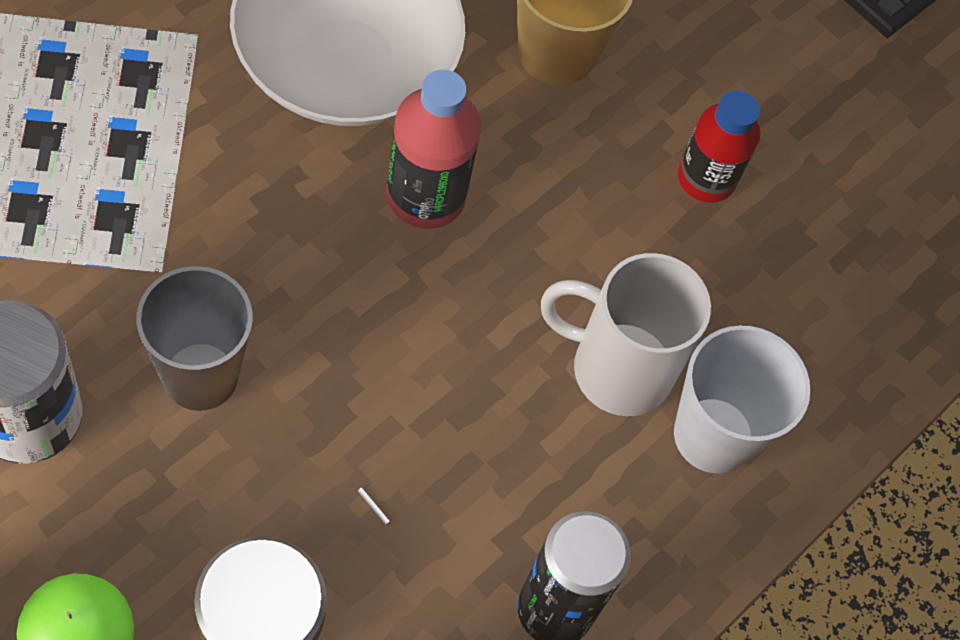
Q: What is the depth value of the bowl near (345, 52)? No need to be exact. Say it as you would aloud.
A: One hundred twenty-eight centimetres
Q: Estimate the distance between the camera and the bottle near (433, 152). No need to be exact. Say it as you would aloud.
A: One hundred thirteen centimetres
Q: Is the distance from the camera to the spot at pixel (278, 595) greater than the distance to the spot at pixel (713, 196)?
A: No
Q: i need the depth for the cup near (196, 334)
No need to be exact. Say it as you would aloud.
A: One hundred fifteen centimetres
Q: How far is the bowl near (345, 52) from the bottle near (433, 152)? No need to be exact. Say it as you would aloud.
A: Nineteen centimetres
